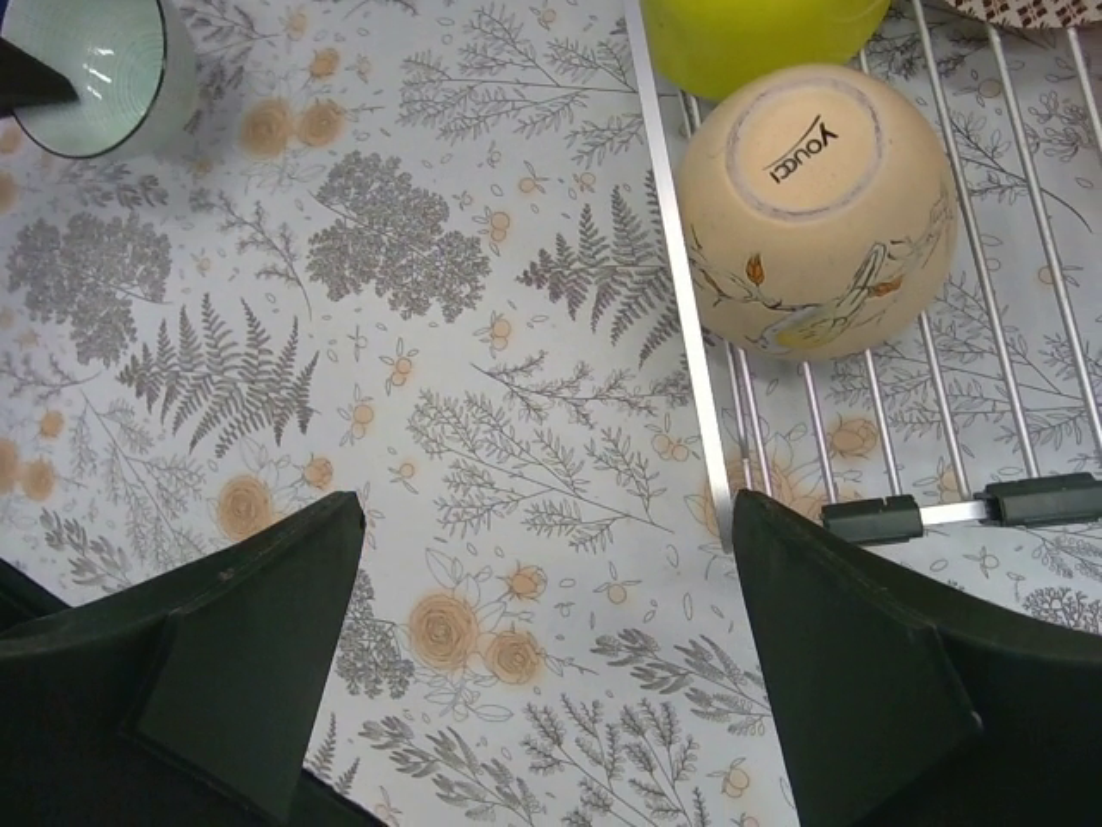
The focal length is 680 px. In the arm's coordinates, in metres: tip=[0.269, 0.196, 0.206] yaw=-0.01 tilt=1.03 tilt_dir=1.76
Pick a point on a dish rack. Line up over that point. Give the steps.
Dish rack: at (1035, 500)
Where the gripper would land: (672, 509)
Error right in the image ≈ 0.126 m
Error up in the image ≈ 0.003 m
Image right, in the arm's axes = (cos(yaw), sin(yaw)) = (cos(-0.01), sin(-0.01)) = (1.000, -0.010)
Image up, in the arm's axes = (-sin(yaw), cos(yaw)) = (0.010, 1.000)
Move = error right × image right + error up × image up = 0.126 × (1.000, -0.010) + 0.003 × (0.010, 1.000) = (0.126, 0.002) m
Target = tip + move = (0.269, 0.196) + (0.126, 0.002) = (0.395, 0.198) m
Length of the move = √(0.126² + 0.002²) = 0.126 m
Lined up before moving (within 0.02 m)? 0.126 ≥ 0.02, so no
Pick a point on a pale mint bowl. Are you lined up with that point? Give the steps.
Pale mint bowl: at (124, 52)
Where the gripper would land: (672, 509)
Error right in the image ≈ -0.295 m
Error up in the image ≈ 0.257 m
Image right, in the arm's axes = (cos(yaw), sin(yaw)) = (cos(-0.01), sin(-0.01)) = (1.000, -0.010)
Image up, in the arm's axes = (-sin(yaw), cos(yaw)) = (0.010, 1.000)
Move = error right × image right + error up × image up = -0.295 × (1.000, -0.010) + 0.257 × (0.010, 1.000) = (-0.292, 0.260) m
Target = tip + move = (0.269, 0.196) + (-0.292, 0.260) = (-0.023, 0.456) m
Length of the move = √((-0.292)² + 0.260²) = 0.391 m
Lined up (within 0.02 m)? 0.391 ≥ 0.02, so no
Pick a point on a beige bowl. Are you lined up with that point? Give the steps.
Beige bowl: at (817, 198)
Where the gripper would land: (672, 509)
Error right in the image ≈ 0.065 m
Error up in the image ≈ 0.099 m
Image right, in the arm's axes = (cos(yaw), sin(yaw)) = (cos(-0.01), sin(-0.01)) = (1.000, -0.010)
Image up, in the arm's axes = (-sin(yaw), cos(yaw)) = (0.010, 1.000)
Move = error right × image right + error up × image up = 0.065 × (1.000, -0.010) + 0.099 × (0.010, 1.000) = (0.066, 0.098) m
Target = tip + move = (0.269, 0.196) + (0.066, 0.098) = (0.335, 0.294) m
Length of the move = √(0.066² + 0.098²) = 0.118 m
Lined up (within 0.02 m)? 0.118 ≥ 0.02, so no
